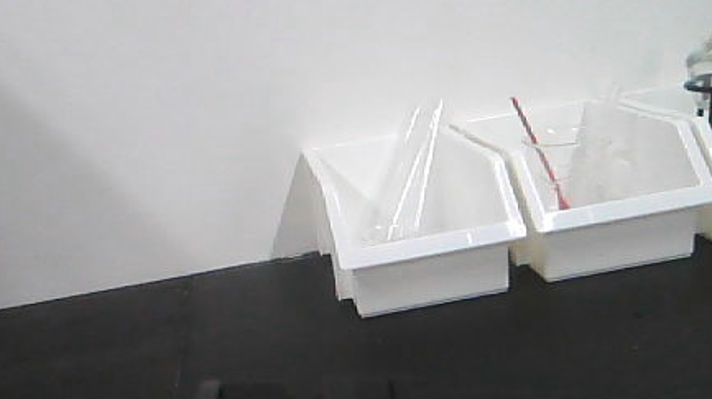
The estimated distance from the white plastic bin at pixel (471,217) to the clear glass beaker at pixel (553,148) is 17.5 cm.
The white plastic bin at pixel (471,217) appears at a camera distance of 74.2 cm.
